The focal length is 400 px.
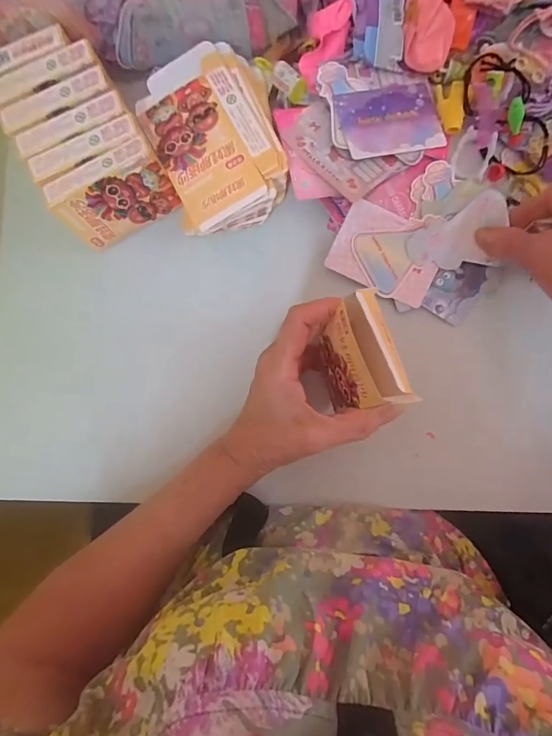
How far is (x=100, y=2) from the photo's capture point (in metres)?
0.345

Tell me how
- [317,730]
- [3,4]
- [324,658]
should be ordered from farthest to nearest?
[3,4] → [324,658] → [317,730]

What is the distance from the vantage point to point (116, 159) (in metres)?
0.297

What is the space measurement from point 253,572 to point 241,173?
0.291 metres

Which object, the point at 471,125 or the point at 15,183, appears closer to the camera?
the point at 471,125

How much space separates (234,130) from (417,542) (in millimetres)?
350

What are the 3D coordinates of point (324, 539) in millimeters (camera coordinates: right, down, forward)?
(35, 126, 294)

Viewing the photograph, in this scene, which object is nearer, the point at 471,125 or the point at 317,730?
the point at 317,730

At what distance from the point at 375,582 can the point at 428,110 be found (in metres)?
0.372

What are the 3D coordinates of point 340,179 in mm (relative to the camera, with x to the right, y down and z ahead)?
(53, -155, 328)

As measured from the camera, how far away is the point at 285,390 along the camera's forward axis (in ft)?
0.882

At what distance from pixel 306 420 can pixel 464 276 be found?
0.188 metres

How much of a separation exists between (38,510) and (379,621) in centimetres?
54.3

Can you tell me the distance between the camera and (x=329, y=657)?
0.668ft

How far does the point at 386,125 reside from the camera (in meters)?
0.336

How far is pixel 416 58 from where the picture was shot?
1.095 feet

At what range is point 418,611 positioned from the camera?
243mm

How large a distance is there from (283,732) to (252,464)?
0.481ft

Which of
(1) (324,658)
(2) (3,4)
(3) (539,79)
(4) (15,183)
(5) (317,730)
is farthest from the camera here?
(4) (15,183)

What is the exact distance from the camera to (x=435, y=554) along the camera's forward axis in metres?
0.302

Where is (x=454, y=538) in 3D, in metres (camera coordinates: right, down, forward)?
(0.143, 0.136, 0.320)

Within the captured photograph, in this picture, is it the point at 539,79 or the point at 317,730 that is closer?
the point at 317,730

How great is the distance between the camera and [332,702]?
0.602 ft
